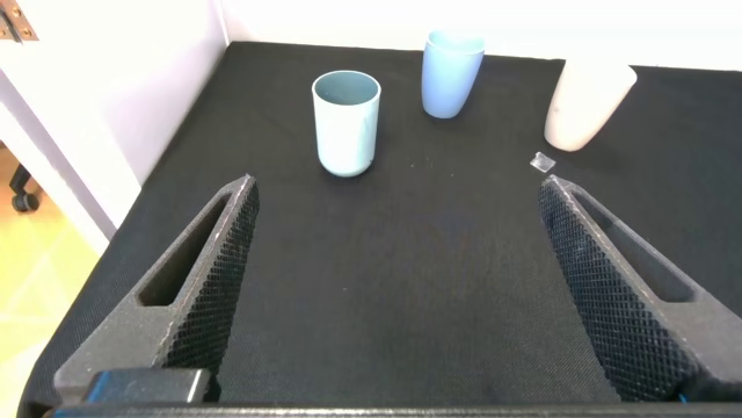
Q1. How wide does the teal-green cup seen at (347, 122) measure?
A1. Roughly 65 mm.

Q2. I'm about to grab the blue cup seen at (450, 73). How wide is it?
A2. Roughly 70 mm.

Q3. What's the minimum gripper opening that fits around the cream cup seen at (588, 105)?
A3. Roughly 69 mm.

